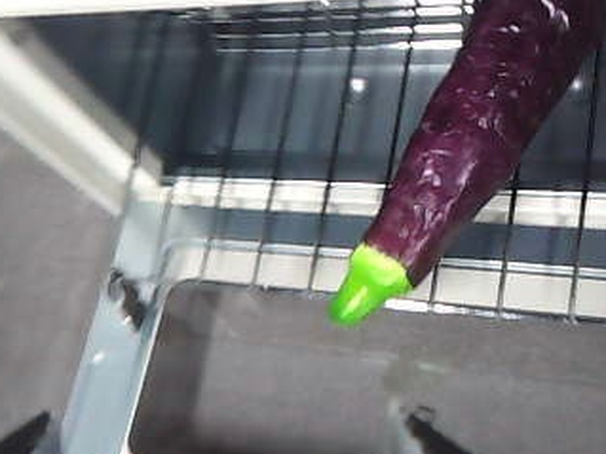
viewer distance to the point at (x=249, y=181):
37.6 centimetres.
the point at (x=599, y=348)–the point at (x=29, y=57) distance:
24.7 centimetres.
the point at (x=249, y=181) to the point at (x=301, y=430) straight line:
11.3 centimetres.
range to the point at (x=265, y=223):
37.9 centimetres.
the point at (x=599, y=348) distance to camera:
35.7 centimetres.
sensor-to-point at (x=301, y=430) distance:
37.9 centimetres.
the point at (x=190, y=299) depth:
42.0 centimetres.
